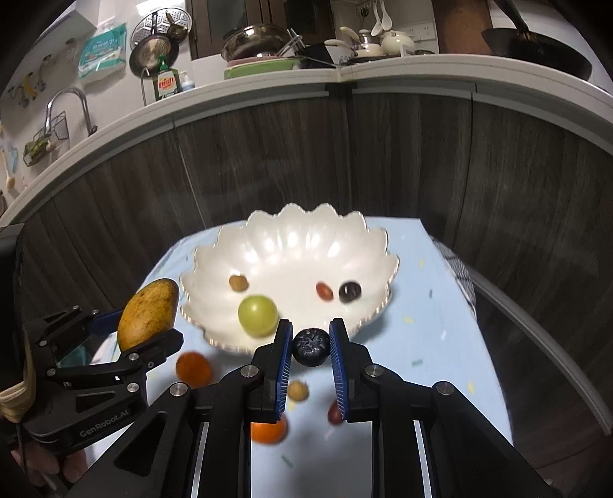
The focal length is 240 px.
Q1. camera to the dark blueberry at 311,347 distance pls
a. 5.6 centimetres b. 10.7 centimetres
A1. b

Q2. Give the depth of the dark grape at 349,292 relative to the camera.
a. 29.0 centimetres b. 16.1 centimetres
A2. a

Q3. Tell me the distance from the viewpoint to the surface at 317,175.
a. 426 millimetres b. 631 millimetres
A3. b

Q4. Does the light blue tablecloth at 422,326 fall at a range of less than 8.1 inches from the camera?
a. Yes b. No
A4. b

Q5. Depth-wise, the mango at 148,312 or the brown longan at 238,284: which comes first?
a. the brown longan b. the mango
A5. b

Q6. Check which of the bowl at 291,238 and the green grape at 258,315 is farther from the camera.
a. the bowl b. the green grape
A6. a

